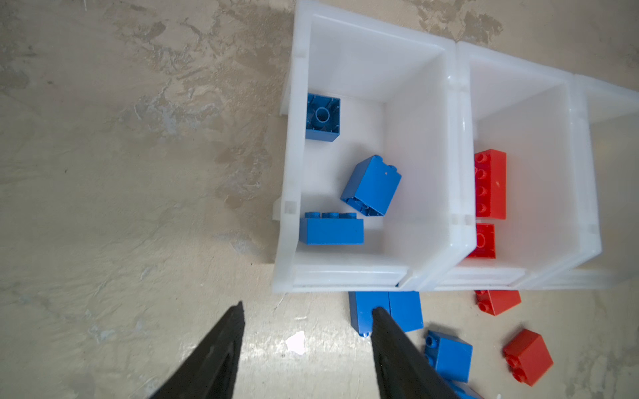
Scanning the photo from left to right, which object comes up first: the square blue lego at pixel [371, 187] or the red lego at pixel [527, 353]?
the square blue lego
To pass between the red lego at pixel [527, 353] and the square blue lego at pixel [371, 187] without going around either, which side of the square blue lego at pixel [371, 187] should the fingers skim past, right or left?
right
